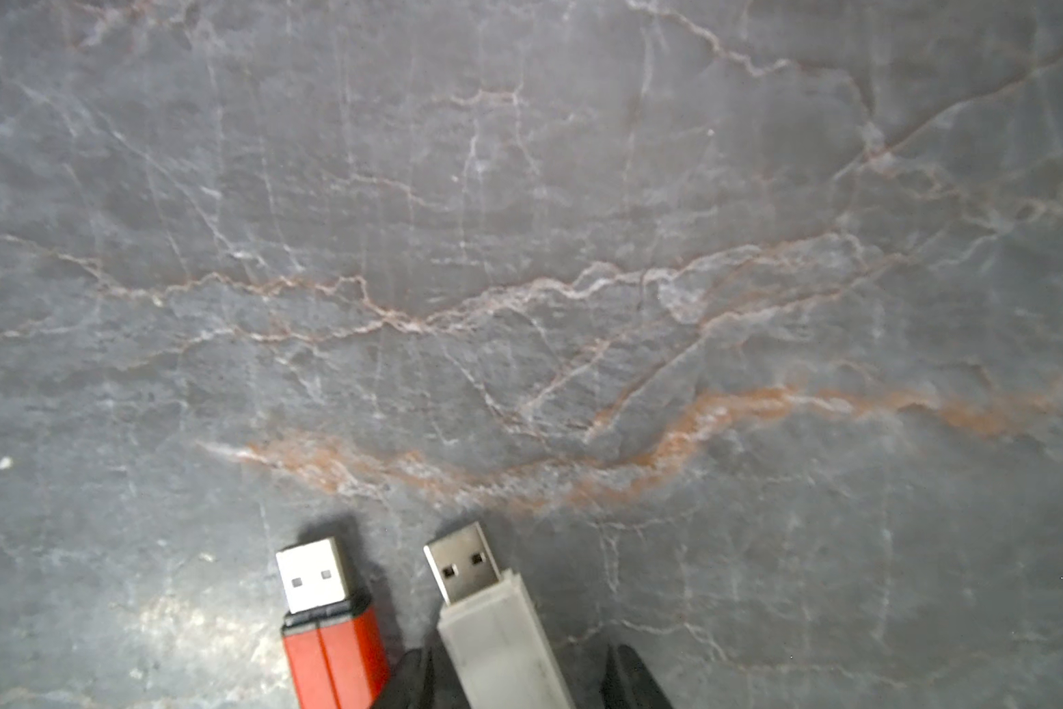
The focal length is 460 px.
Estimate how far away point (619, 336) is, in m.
0.094
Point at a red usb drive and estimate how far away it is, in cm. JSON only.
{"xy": [330, 625], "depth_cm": 8.9}
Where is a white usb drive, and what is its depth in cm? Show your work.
Location: (489, 625)
Endpoints: (462, 685), (550, 648)
Apparent size = sqrt((550 - 462)**2 + (685 - 648)**2) = 95 px
Physical size ~ 1.9 cm
Distance from the camera = focal length * physical size / apparent size = 460 * 1.9 / 95 = 9.2 cm
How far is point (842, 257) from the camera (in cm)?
9.3
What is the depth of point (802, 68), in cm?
9.2
